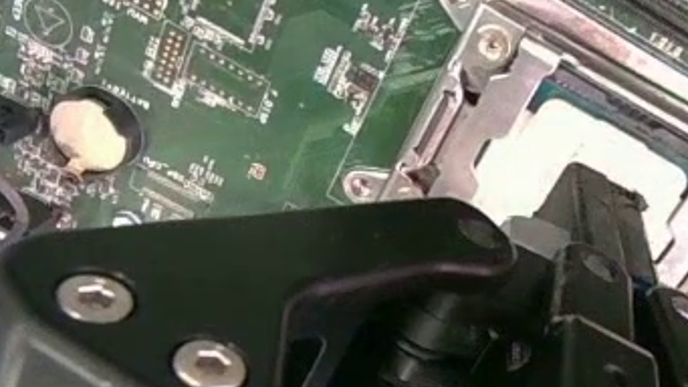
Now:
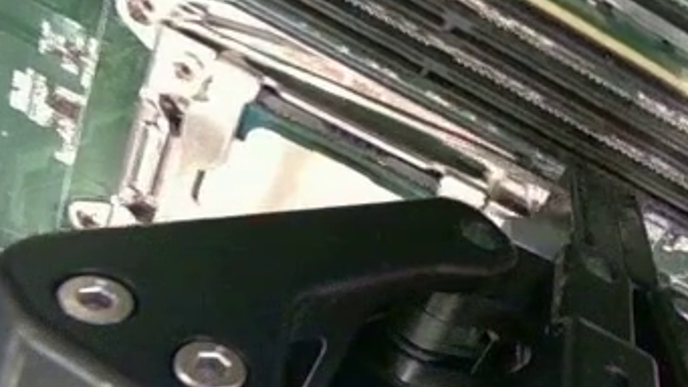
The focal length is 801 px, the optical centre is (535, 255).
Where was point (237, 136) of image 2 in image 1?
[529, 107]
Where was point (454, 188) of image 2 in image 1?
out of view
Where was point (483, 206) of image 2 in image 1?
out of view
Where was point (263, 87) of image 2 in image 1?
[561, 62]
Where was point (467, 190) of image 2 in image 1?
out of view
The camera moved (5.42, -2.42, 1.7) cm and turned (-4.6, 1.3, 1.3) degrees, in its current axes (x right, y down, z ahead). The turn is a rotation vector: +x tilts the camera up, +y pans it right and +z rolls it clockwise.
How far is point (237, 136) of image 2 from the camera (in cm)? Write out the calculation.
Match in image 1: (529, 107)
Lens distortion: small
Without the rotation = (529, 107) rotated by (4.6, -1.3, -1.3) degrees = (506, 40)
Disparity in x = 506 − 237 = 269 px
Pixels from centre = 506 − 535 = -29 px
Depth = (focal length × move right − pixels from centre × move ahead) ÷ disparity = (801 × 5.42 − (-29) × 1.7) ÷ 269 = (4341.42 − (-49.3)) ÷ 269 = 4390.72 ÷ 269 = 16.3 cm
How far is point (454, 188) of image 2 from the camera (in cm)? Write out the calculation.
Match in image 1: out of view, so can't triangulate
Estimated depth ≈ 16.7 cm
